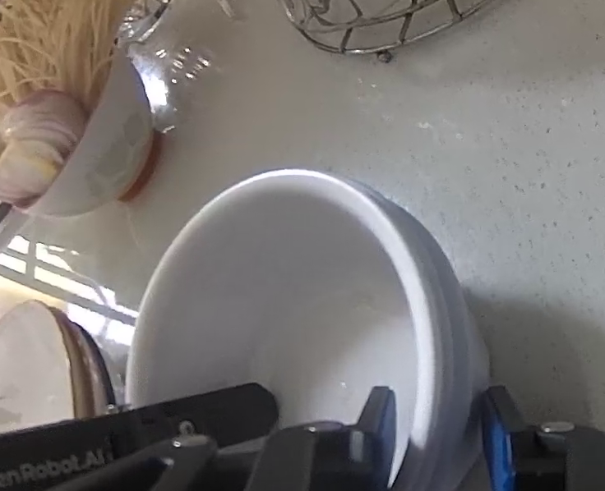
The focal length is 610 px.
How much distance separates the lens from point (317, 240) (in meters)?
0.177

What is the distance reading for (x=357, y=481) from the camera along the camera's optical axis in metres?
0.092

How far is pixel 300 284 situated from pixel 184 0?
36.3cm

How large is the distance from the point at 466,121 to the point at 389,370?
11.1 centimetres

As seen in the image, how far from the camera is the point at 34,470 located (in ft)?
0.431

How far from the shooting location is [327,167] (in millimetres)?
276

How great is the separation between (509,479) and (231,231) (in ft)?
0.376

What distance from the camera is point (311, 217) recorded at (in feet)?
0.557

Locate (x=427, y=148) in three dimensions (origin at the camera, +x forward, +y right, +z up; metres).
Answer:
(0.240, 0.050, 0.040)

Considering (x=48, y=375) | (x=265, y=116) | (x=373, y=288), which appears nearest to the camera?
(x=373, y=288)

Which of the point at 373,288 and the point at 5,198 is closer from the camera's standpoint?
the point at 373,288

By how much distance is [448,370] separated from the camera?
12.0cm

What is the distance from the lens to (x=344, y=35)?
0.298 metres

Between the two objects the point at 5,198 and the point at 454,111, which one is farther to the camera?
the point at 5,198

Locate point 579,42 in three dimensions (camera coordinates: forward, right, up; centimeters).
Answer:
(20.9, 10.4, 8.0)

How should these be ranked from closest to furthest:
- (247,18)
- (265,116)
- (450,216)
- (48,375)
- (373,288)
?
(373,288)
(450,216)
(48,375)
(265,116)
(247,18)

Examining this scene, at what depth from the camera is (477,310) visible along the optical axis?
0.200 meters

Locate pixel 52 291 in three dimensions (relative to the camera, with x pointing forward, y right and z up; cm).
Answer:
(43.4, -19.2, -3.4)

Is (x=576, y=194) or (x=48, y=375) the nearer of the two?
(x=576, y=194)

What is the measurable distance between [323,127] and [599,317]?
0.534ft

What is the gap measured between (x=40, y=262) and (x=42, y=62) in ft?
0.592

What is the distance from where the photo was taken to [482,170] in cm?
21.8

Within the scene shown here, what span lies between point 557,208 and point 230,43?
10.31 inches
